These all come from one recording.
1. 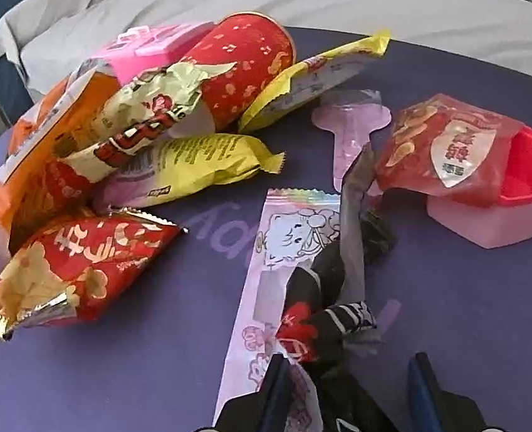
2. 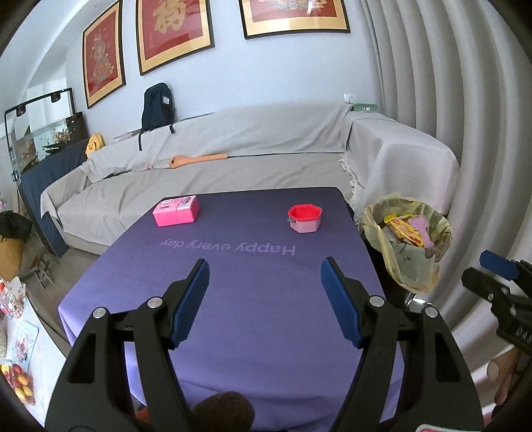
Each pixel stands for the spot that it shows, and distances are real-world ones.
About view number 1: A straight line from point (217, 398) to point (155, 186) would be 4 inches long.
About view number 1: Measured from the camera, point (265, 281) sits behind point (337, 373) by 2 inches.
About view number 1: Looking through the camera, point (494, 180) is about 5 inches away.
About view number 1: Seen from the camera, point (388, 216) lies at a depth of 7 inches.
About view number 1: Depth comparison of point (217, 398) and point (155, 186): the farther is point (155, 186).
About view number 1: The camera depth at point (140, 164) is 8 inches.
